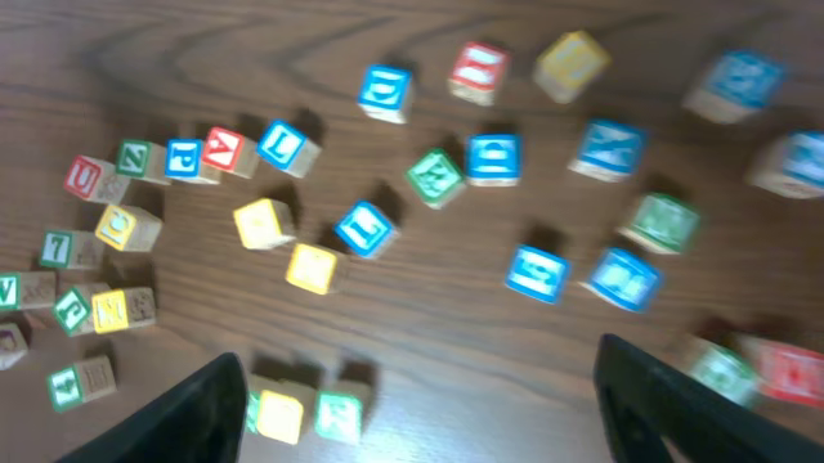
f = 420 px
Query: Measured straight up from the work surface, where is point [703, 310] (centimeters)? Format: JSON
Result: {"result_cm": 0.0}
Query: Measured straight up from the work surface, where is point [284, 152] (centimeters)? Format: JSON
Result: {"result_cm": 3.0}
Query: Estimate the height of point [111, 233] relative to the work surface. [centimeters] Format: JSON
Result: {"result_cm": 3.0}
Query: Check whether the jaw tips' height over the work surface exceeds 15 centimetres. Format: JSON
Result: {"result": true}
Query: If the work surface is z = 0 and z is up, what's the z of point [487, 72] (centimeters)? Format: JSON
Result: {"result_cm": 3.0}
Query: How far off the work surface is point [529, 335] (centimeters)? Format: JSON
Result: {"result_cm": 0.0}
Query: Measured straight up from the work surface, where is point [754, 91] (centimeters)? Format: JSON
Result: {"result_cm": 3.2}
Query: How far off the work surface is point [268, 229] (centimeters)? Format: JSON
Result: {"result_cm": 2.9}
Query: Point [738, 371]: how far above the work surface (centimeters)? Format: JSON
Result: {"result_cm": 3.1}
